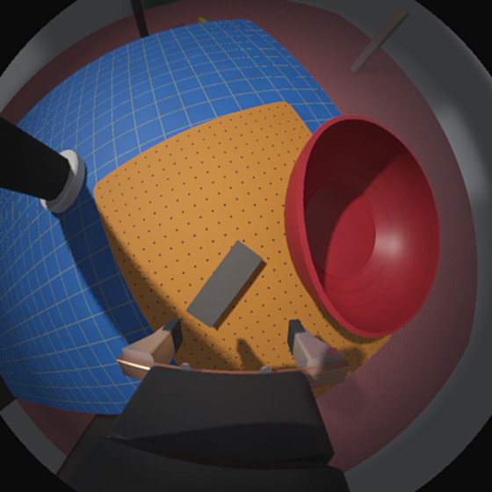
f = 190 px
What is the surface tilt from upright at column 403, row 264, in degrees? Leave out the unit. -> 26
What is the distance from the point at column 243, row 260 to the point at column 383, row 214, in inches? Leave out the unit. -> 7.9
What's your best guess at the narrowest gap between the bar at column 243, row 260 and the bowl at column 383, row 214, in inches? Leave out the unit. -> 1.3
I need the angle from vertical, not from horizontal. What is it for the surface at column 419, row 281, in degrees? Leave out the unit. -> 6
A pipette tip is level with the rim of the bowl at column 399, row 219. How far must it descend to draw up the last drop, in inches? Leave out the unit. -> 3.3
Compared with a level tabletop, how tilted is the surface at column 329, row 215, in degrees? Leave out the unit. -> 0
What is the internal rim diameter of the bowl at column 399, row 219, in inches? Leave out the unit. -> 7.8
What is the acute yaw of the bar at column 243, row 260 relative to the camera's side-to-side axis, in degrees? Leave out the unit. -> 53
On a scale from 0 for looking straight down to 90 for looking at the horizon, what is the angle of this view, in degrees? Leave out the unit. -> 8
